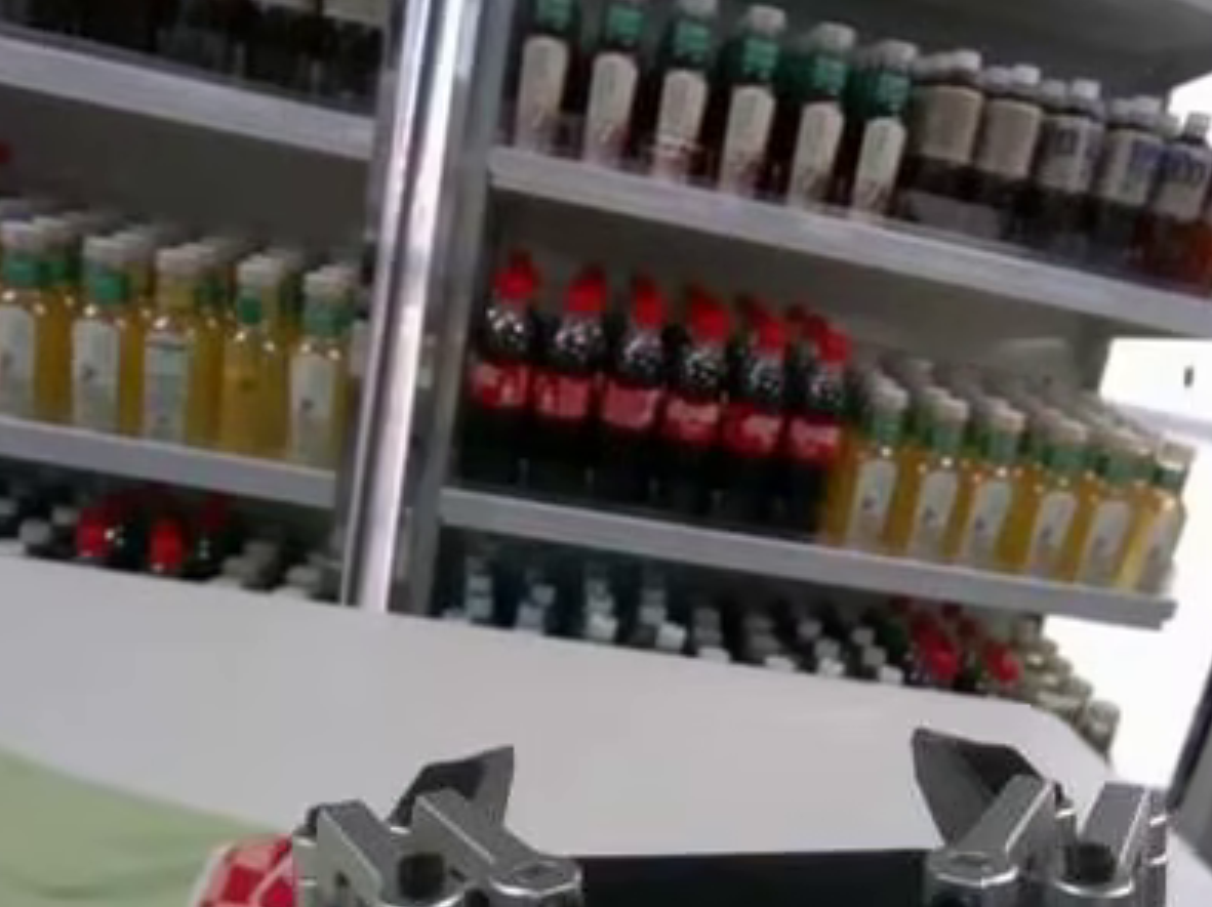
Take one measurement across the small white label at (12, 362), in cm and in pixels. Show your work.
Real size ≈ 10.6 cm
Edges: (12, 308), (12, 413)
Apparent size = 413 - 308 = 105 px
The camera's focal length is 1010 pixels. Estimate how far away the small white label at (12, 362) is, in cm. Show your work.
Depth = focal length × real size / apparent size = 1010 × 10.6 / 105 = 102.0 cm
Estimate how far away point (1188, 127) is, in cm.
114.5
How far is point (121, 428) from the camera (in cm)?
105.6
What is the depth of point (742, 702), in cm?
56.6
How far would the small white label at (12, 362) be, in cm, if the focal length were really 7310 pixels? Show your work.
Depth = focal length × real size / apparent size = 7310 × 10.6 / 105 = 738.0 cm
